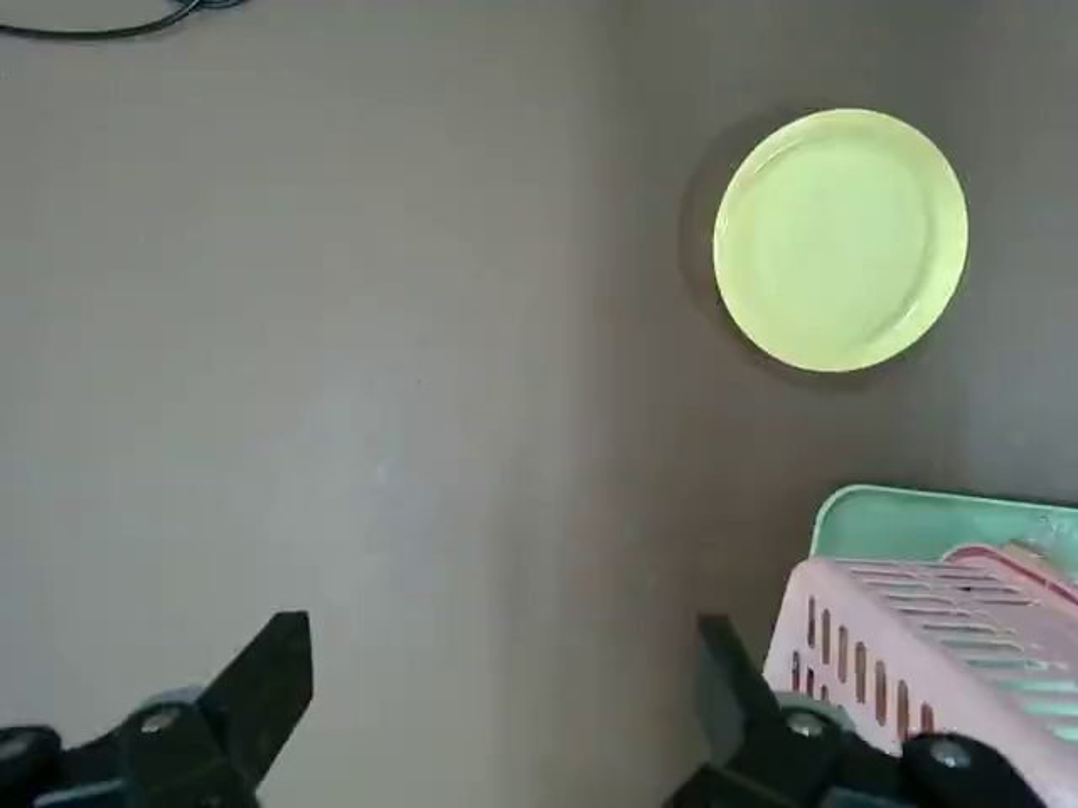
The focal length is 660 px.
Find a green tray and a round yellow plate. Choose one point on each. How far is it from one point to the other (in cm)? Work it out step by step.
Green tray: pixel (866, 520), depth ≈ 52.2 cm
Round yellow plate: pixel (839, 226), depth ≈ 48.5 cm
Gap in the image plane ≈ 23.0 cm
Depth gap = 52.2 - 48.5 = 3.7 cm
Straight-line distance = √(gap in the image plane² + depth gap²) = √(23.0² + 3.7²) = 23.3 cm
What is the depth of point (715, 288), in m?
0.494
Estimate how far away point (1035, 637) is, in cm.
29.2
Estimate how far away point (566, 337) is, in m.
0.498
